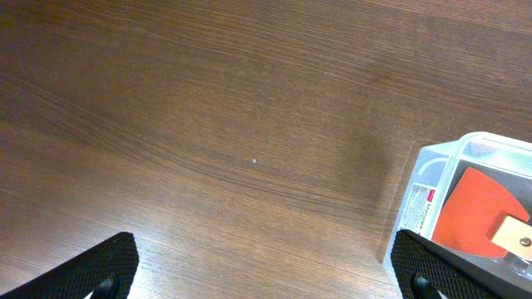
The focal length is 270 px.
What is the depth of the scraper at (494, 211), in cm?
30.8
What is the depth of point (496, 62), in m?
0.32
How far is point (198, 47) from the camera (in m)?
0.37
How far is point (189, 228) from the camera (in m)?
0.36
